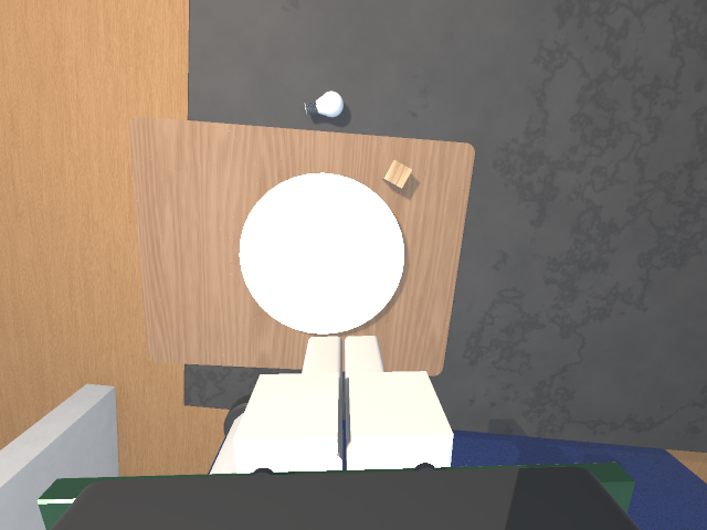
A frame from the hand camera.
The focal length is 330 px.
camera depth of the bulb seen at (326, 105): 374 mm.
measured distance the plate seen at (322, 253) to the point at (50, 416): 1437 mm.
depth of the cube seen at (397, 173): 392 mm.
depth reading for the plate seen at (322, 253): 433 mm.
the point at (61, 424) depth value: 1181 mm.
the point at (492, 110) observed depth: 404 mm.
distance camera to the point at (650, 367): 494 mm.
